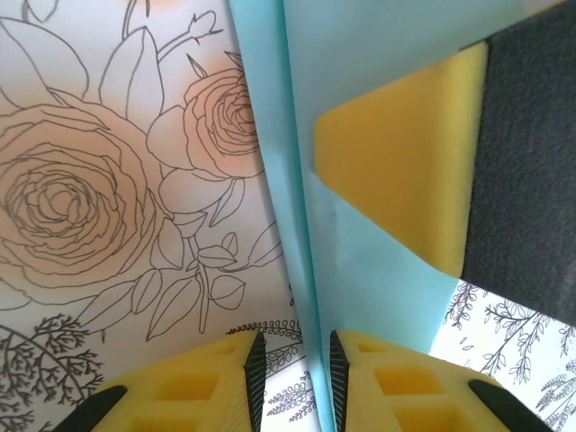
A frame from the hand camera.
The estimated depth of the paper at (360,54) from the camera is 4 inches.
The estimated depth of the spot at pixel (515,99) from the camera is 2 inches.
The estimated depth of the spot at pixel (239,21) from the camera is 3 inches.
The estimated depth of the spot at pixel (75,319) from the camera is 3 inches.
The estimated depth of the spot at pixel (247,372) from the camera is 3 inches.
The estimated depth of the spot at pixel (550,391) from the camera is 6 inches.
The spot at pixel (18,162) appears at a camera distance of 3 inches.
